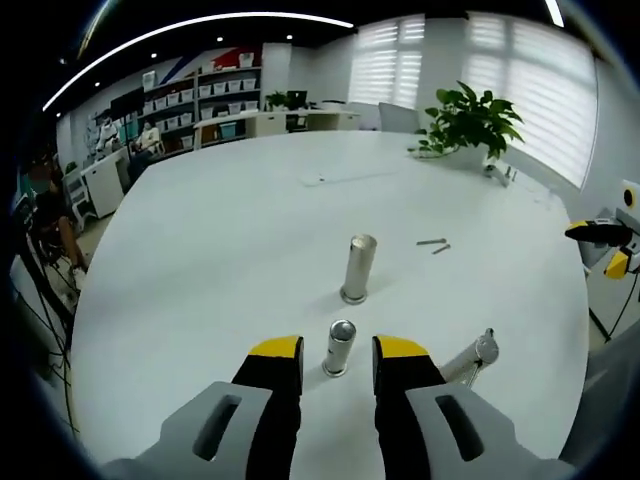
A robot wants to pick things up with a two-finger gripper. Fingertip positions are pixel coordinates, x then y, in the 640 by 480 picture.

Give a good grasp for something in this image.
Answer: [[309, 345], [364, 357]]

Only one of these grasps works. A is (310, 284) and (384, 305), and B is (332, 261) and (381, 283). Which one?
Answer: B

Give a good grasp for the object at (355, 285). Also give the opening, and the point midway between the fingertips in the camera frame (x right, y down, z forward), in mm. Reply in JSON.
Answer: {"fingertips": [[336, 268], [378, 271]], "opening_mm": 36, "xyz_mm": [20, 22, 176]}

